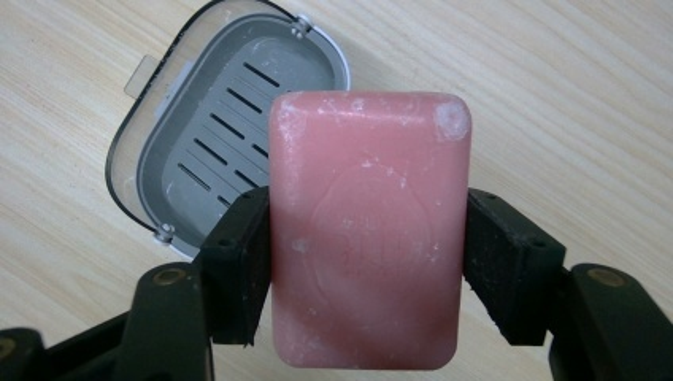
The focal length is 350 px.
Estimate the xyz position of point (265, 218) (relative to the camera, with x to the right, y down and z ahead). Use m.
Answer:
(-0.017, 0.007, 0.086)

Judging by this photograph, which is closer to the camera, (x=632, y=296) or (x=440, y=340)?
(x=632, y=296)

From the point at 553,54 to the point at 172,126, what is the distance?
0.742 ft

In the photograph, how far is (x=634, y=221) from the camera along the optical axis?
0.211m

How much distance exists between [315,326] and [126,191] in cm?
14.7

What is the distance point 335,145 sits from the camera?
80 millimetres

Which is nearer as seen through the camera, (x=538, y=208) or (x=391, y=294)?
(x=391, y=294)

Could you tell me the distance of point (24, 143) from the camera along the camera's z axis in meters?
0.219

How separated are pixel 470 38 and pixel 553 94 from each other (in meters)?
0.061

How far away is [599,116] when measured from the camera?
0.209m

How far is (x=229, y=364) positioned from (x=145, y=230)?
0.335ft

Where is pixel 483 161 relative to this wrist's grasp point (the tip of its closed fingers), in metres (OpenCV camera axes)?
(0.082, -0.024, 0.100)

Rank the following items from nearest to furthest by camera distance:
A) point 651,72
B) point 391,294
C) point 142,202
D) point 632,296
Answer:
point 632,296 → point 391,294 → point 142,202 → point 651,72

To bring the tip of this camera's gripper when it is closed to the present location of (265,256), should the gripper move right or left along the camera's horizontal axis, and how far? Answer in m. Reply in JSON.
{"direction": "left", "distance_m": 0.026}

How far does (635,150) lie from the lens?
0.686 feet

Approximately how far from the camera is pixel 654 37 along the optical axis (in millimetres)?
205

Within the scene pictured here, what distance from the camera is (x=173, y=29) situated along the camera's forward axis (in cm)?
21.3

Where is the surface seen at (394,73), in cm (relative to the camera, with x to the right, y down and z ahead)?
(3.6, -7.1, 21.1)

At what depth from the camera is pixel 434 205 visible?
82 mm

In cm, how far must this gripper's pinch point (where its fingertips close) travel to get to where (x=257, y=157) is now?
8.8

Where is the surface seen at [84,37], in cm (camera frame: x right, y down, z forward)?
(-15.7, -9.6, 21.4)

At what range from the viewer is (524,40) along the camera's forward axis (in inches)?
8.17

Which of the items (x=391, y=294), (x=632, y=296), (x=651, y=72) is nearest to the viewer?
(x=632, y=296)

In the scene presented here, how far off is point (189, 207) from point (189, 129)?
44 mm

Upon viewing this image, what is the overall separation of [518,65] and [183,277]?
0.220 metres

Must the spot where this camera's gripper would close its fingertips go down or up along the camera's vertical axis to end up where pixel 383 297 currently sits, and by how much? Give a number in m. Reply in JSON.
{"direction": "down", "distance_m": 0.020}

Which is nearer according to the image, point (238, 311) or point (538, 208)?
point (238, 311)
